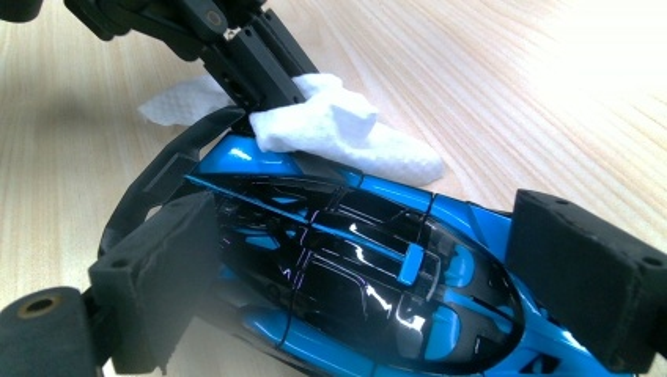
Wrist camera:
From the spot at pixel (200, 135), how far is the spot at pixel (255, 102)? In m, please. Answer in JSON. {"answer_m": 0.022}
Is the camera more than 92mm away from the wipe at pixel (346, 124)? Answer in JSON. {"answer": true}
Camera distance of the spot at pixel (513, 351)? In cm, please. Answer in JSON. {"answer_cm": 8.5}
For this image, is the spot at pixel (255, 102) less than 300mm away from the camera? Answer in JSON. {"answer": true}
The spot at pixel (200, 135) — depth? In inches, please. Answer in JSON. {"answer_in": 4.7}
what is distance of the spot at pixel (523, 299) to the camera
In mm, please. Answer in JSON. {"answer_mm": 90}
